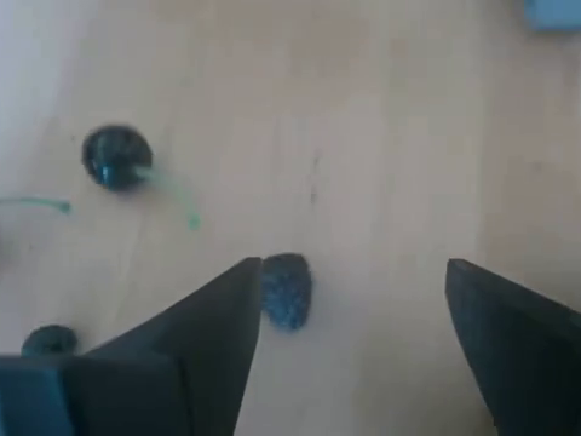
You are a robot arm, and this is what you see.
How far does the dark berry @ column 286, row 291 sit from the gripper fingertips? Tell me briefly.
roughly 3.5 cm
